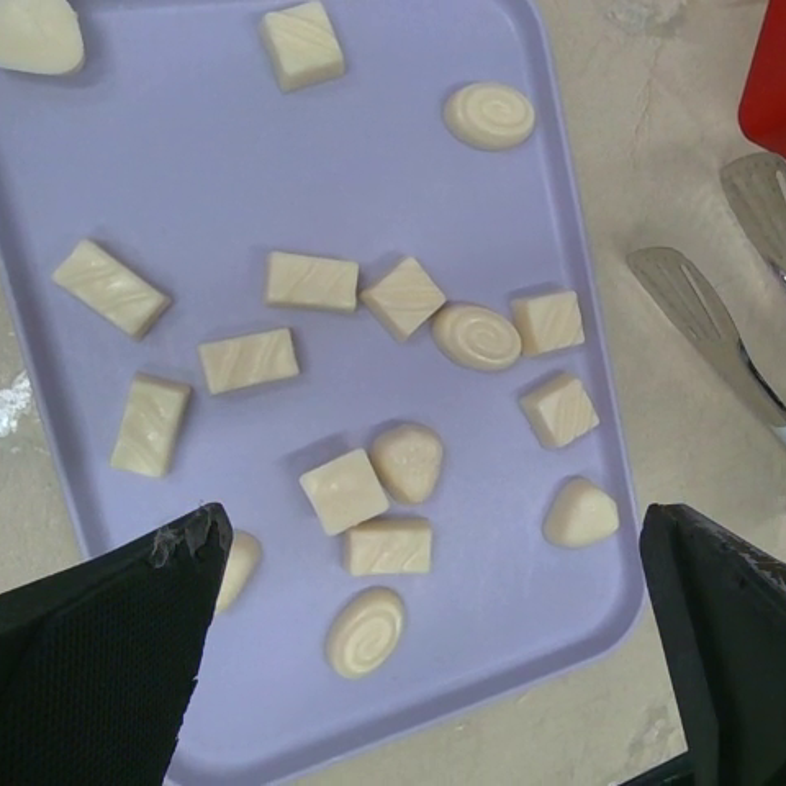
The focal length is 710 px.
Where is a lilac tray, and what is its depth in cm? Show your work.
Pixel: (156, 154)
Opposite edges: (43, 414), (597, 307)
Size in pixels = √((597 - 43)² + (414 - 307)²) = 564 px
Real size ≈ 22.1 cm
Distance from the camera = focal length · real size / size in pixels = 710 · 22.1 / 564 = 27.8 cm
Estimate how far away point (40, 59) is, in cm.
23.2
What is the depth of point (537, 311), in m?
0.297
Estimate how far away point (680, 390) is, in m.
0.341
